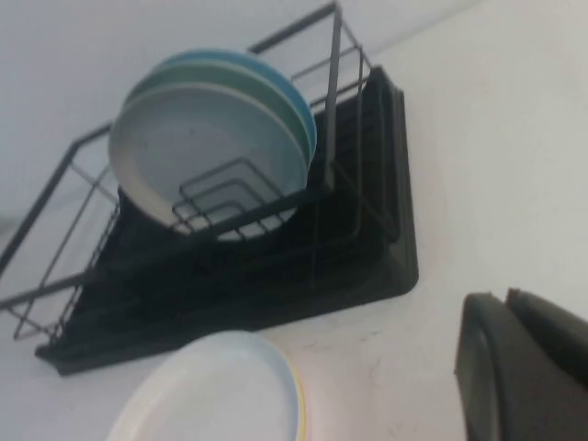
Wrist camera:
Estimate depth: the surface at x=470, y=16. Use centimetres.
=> approx. 65.1 centimetres
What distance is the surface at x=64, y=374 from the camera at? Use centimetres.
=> approx. 63.7 centimetres
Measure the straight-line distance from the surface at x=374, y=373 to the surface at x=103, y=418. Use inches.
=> approx. 11.7 inches
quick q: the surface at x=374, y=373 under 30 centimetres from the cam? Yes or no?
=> no
